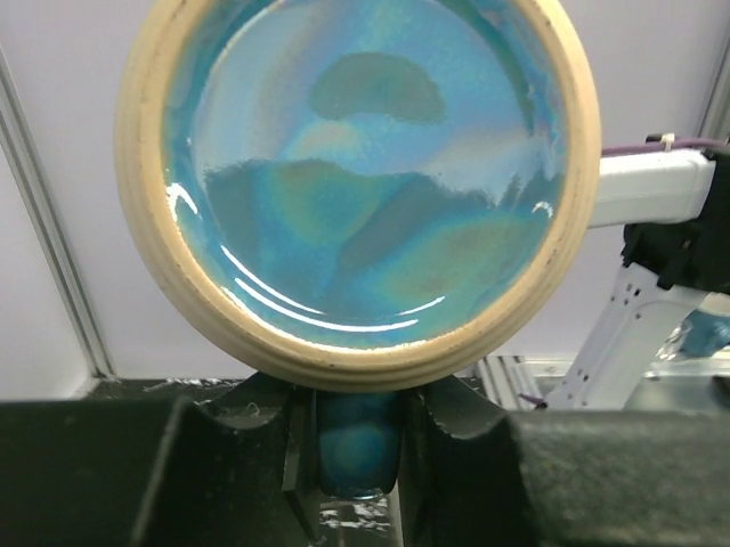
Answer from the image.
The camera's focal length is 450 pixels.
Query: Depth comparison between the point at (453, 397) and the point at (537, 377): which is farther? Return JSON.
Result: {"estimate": "point at (537, 377)"}
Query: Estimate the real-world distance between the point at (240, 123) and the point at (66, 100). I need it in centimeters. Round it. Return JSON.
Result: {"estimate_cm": 75}
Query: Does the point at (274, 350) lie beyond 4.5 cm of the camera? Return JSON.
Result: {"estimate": true}
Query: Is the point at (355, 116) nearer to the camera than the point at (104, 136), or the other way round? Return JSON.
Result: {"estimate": "point at (355, 116)"}
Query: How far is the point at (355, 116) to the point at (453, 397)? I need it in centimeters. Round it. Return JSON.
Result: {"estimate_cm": 5}
